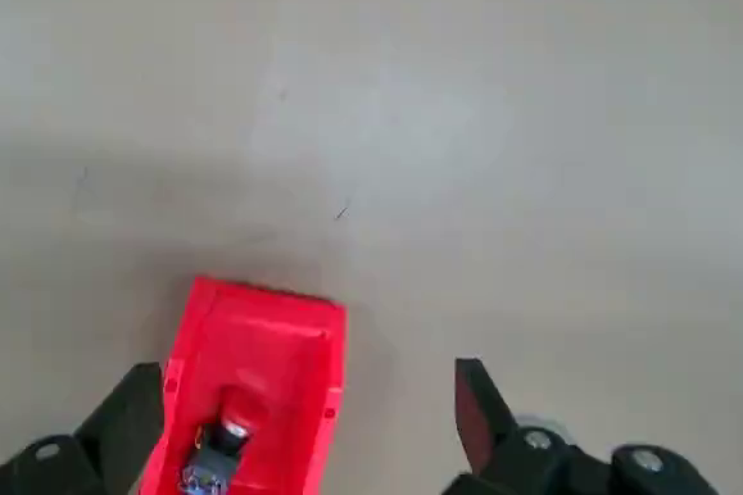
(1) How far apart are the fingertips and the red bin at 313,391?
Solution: 21.9 centimeters
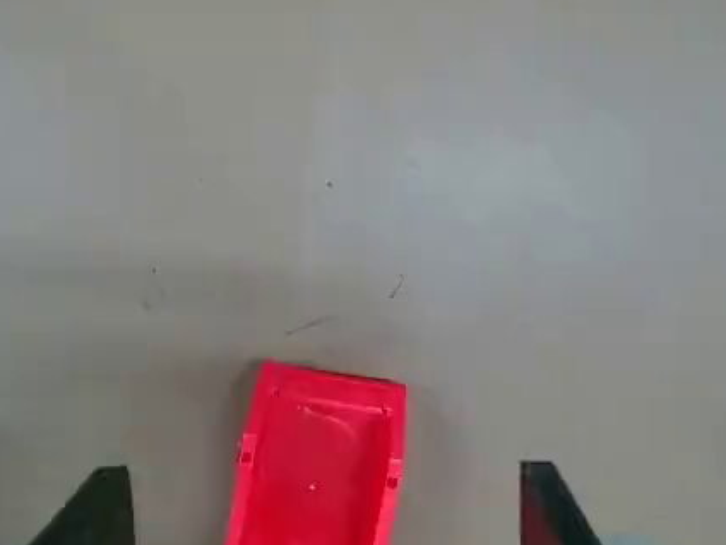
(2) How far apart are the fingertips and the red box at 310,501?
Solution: 40.6 centimeters
